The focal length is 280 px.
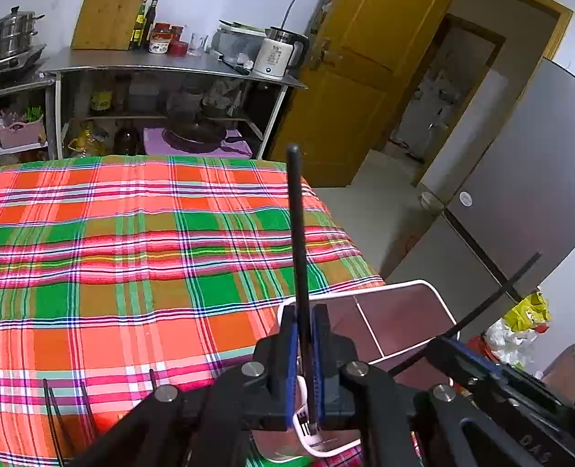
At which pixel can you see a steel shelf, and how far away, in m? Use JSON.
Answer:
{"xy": [161, 63], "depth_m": 0.887}

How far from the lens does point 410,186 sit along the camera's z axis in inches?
108.84

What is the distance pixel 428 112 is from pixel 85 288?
3972 millimetres

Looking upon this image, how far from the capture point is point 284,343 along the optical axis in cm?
9.0

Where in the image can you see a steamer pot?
[12, 35]

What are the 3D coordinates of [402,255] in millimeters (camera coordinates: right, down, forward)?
(763, 142, 1769)

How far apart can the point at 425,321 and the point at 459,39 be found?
3.489 metres

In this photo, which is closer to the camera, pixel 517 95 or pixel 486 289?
pixel 486 289

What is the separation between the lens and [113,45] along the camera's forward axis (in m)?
0.900

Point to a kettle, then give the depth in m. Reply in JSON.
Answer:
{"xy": [278, 54], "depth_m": 1.024}

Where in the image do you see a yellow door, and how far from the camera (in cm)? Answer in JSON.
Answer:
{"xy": [376, 63], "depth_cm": 137.4}

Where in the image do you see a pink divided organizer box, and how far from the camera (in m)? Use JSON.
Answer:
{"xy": [401, 289], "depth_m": 0.207}

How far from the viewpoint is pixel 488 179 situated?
81.0 cm

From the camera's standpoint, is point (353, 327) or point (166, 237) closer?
point (353, 327)

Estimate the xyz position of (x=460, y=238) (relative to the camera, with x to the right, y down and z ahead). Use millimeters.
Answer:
(650, 16, 925)

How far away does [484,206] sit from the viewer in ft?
2.751

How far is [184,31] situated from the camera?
1.081 m

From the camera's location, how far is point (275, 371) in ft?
0.256

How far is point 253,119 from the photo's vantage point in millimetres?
1483

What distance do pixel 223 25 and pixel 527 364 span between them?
2.056 m

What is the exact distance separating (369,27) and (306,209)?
131.8 centimetres

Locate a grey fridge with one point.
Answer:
(550, 182)

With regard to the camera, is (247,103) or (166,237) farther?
(247,103)
